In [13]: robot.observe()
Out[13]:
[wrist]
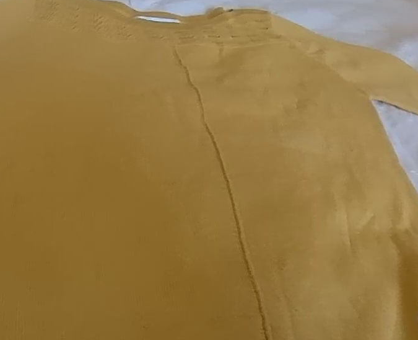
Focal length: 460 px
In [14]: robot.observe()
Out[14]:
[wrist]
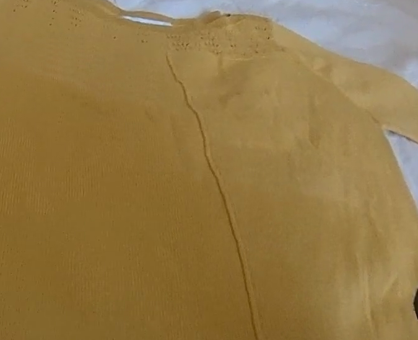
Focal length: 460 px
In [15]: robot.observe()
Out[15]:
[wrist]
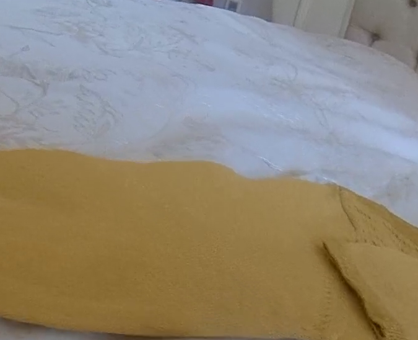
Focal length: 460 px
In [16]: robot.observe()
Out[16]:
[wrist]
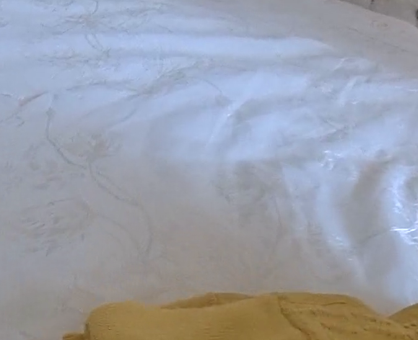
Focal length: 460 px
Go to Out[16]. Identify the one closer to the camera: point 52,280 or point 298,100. Point 52,280 sits closer.
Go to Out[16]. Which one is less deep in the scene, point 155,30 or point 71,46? That would be point 71,46.
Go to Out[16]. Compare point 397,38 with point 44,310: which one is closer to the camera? Point 44,310, by the look of it.
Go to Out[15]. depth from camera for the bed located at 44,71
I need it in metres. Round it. 0.36 metres from the camera.
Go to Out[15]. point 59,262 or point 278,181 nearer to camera Looks like point 59,262.
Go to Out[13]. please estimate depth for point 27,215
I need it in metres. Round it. Approximately 0.26 metres.
